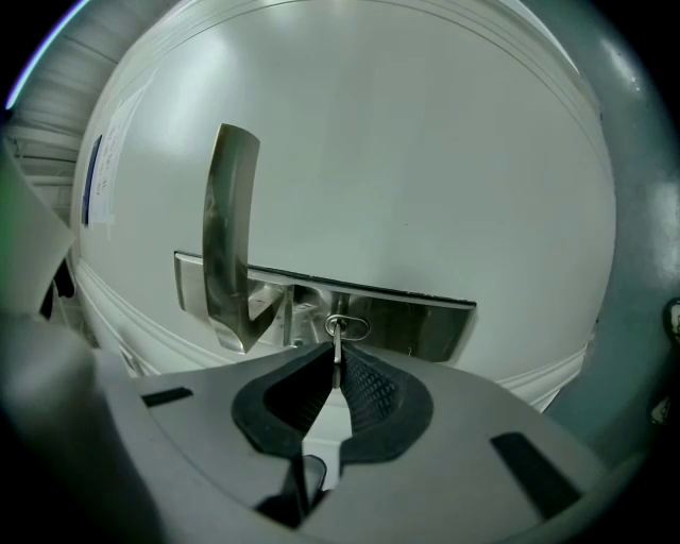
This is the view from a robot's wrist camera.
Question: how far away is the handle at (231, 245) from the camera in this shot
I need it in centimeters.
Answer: 7.1

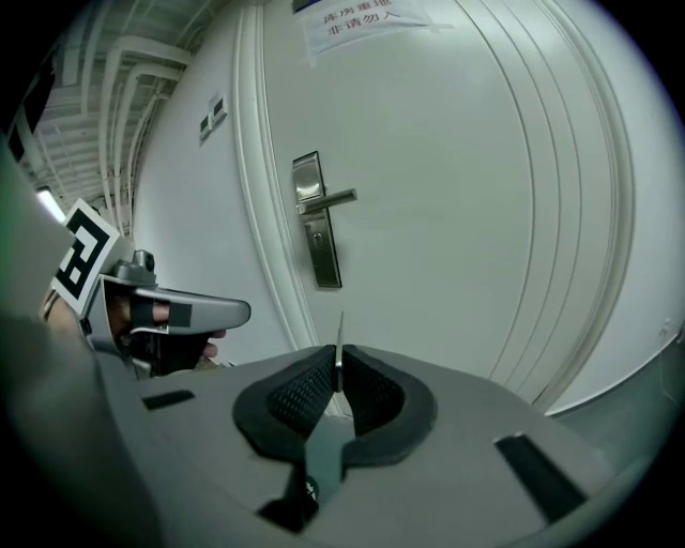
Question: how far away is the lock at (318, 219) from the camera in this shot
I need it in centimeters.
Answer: 36.1

